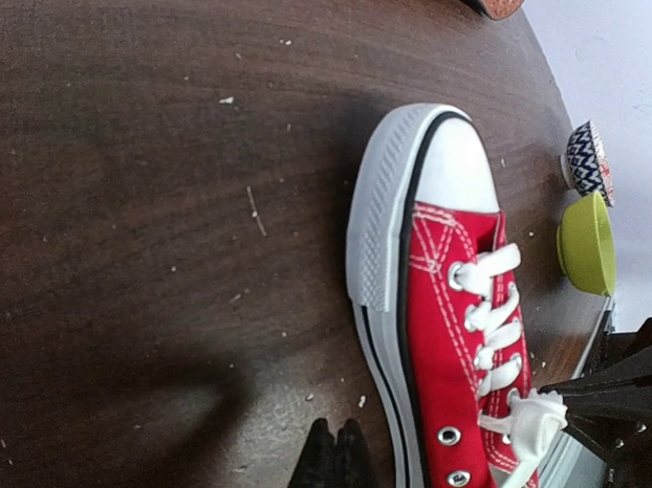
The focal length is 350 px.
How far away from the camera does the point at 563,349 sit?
0.296 metres

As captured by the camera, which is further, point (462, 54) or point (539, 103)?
point (539, 103)

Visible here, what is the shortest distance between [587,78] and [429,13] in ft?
1.576

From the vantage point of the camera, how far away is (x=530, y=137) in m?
0.317

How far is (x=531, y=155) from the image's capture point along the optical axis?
0.307 meters

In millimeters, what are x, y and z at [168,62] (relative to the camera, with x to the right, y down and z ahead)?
(-57, -66, 109)

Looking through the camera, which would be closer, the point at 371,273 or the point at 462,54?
the point at 371,273

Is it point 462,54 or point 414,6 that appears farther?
point 462,54

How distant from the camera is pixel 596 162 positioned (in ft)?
1.029

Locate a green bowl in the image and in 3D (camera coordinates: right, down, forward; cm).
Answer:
(587, 242), at (24.3, -0.3, 26.7)

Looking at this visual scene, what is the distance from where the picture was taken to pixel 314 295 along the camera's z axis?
0.131 m

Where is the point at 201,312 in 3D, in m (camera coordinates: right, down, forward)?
(-0.039, 0.021, 0.105)

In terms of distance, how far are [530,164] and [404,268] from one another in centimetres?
26.7

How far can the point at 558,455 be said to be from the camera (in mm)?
274

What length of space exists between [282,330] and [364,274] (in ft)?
0.115

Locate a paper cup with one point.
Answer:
[588,159]

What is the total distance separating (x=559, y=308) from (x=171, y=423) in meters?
0.347

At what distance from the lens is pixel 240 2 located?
131mm

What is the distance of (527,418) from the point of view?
0.353 feet
